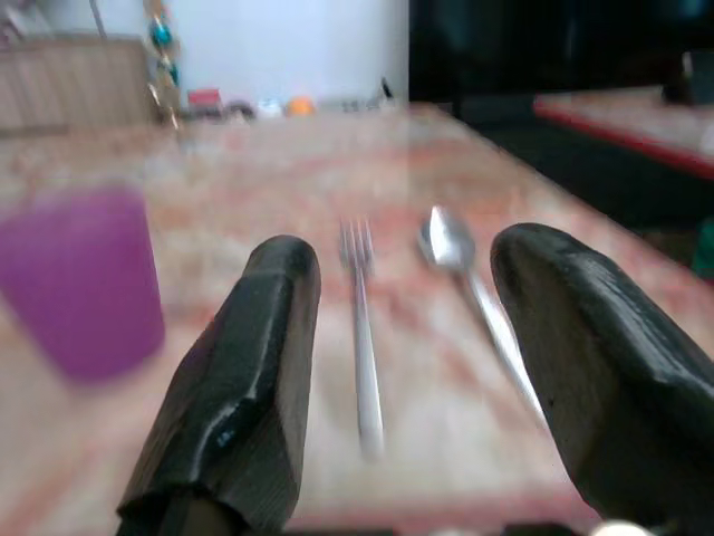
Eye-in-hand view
Q: Q: distance between pixel (393, 351) and pixel (377, 517)?
(a) 16.3 centimeters
(b) 8.3 centimeters
(c) 4.2 centimeters
A: (b)
Q: Where along the depth axis is pixel (677, 306), counting from the camera?
(a) 80.4 centimeters
(b) 24.3 centimeters
(c) 44.2 centimeters
(d) 13.4 centimeters
A: (b)
Q: From this vantage point, how far off is pixel (393, 351)?
(a) 22.3 centimeters
(b) 32.2 centimeters
A: (a)
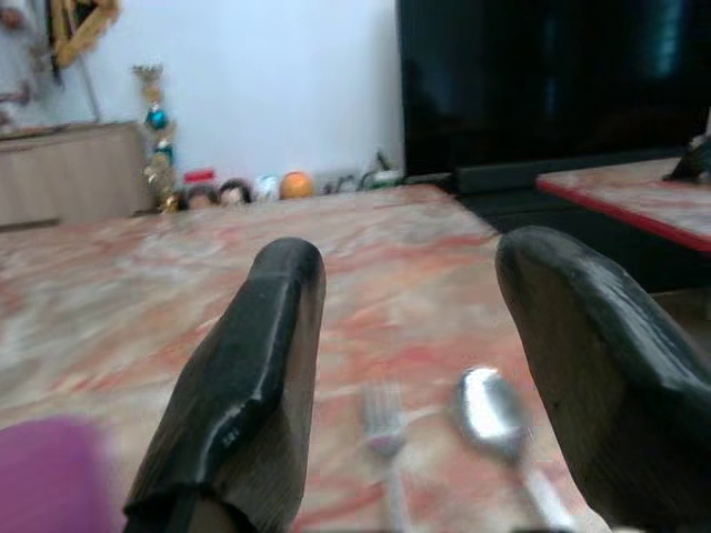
Q: Q: distance between pixel (80, 179) and pixel (300, 493)?
(a) 119.8 centimeters
(b) 259.1 centimeters
A: (a)
Q: Where along the depth axis is pixel (572, 194), counting from the camera?
(a) 49.7 centimeters
(b) 79.1 centimeters
A: (b)
Q: From this vantage point, how far off is pixel (390, 254)?
(a) 55.7 centimeters
(b) 120.7 centimeters
A: (a)
